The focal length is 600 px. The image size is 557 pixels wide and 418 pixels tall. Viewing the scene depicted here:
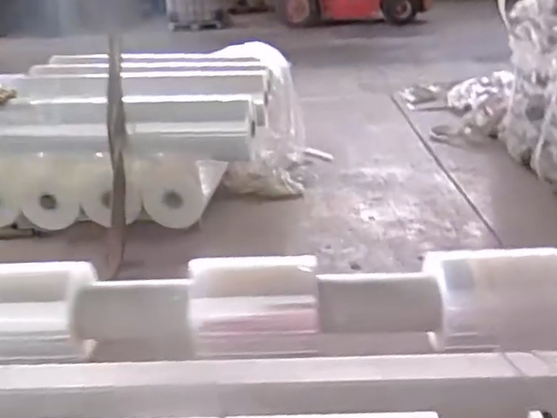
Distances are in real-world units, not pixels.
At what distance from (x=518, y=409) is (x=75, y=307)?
1.171 meters

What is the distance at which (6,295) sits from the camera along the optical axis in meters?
0.392

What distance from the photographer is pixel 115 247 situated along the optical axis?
8.455 feet

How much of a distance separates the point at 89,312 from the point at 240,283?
0.108 metres

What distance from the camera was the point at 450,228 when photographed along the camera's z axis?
2762 mm

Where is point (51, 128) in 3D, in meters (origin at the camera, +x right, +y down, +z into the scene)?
(-0.986, -0.348, 2.561)

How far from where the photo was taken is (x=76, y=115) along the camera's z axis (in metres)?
2.673

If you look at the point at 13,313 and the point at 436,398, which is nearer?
the point at 13,313

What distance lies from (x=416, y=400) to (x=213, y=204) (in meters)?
1.741

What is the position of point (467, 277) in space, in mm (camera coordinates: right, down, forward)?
(121, 44, 393)

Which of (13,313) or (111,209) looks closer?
(13,313)

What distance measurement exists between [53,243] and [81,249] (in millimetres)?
169

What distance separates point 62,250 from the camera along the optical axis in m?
2.690

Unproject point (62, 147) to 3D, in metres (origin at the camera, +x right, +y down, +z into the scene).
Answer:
(-0.951, -0.270, 2.602)

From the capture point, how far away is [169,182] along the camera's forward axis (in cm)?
261.4

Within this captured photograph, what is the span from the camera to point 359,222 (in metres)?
2.935

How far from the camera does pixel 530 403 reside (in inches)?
51.00

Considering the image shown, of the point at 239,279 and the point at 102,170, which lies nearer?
the point at 239,279

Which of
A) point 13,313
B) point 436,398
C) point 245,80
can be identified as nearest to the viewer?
point 13,313

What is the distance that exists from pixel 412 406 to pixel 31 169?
1960 mm

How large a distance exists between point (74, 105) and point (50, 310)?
244.7 cm

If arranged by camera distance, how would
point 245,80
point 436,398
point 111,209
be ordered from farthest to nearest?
point 245,80
point 111,209
point 436,398

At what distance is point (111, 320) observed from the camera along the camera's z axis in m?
0.411
